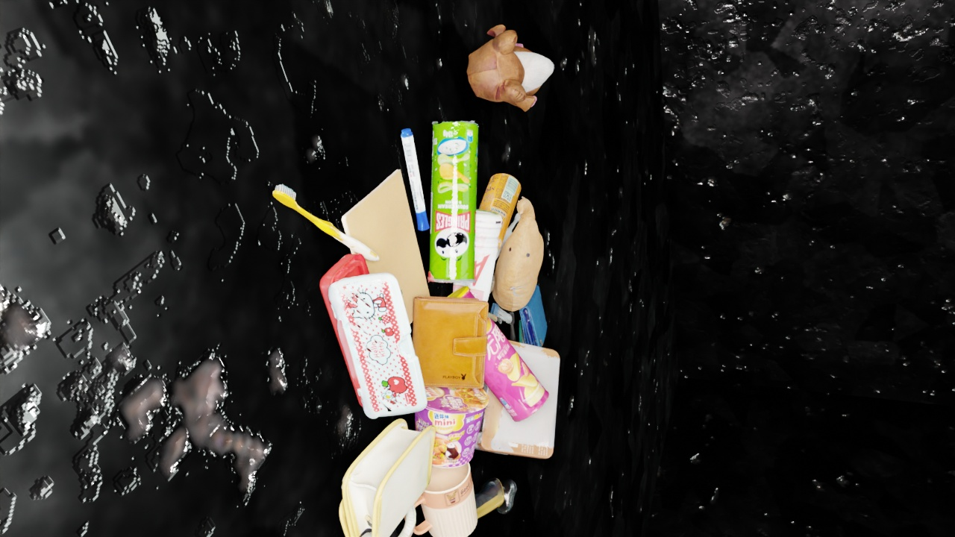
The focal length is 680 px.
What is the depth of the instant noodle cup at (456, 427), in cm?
99.6
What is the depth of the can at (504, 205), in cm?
116.9
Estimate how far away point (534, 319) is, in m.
1.361
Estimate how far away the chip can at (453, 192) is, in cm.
101.0
